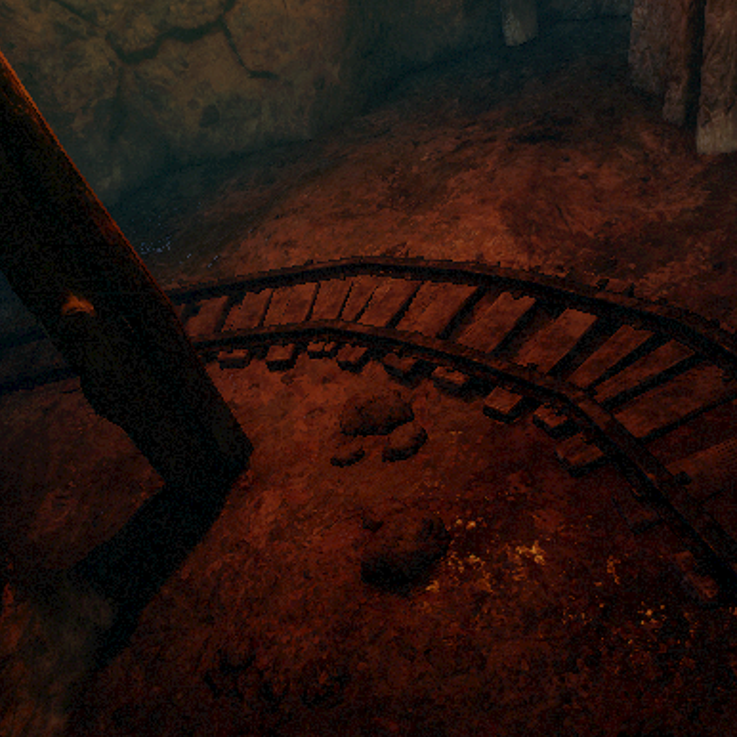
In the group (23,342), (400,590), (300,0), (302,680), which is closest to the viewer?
(302,680)

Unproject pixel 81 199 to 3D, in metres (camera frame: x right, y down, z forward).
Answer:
(-1.24, -0.72, 2.62)

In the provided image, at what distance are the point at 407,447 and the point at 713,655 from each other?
1637mm

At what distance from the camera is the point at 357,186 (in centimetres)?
574

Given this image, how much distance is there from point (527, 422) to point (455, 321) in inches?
39.1

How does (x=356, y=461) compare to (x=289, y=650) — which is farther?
(x=356, y=461)

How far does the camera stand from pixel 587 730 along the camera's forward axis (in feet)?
7.34

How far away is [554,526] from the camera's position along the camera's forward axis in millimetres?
2855

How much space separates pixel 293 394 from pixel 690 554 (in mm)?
2456

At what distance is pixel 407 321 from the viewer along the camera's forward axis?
14.2 ft

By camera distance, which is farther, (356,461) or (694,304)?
(694,304)

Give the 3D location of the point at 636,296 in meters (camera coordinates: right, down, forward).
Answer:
(1.58, -0.40, 3.96)

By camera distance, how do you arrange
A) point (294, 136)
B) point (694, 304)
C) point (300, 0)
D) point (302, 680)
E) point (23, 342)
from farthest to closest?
point (294, 136) → point (300, 0) → point (23, 342) → point (694, 304) → point (302, 680)

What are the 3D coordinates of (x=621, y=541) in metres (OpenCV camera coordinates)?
(1.10, 0.77, 2.74)

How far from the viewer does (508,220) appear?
181 inches

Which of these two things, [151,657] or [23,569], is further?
[151,657]

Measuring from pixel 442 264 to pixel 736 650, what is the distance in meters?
2.83

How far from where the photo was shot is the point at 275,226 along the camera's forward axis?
560 centimetres

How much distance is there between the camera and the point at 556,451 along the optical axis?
10.2 ft

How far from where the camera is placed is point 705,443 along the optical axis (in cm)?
292

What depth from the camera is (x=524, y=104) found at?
6.09 m

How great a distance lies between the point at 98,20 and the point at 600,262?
565cm

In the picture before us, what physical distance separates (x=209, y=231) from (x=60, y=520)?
11.8 ft
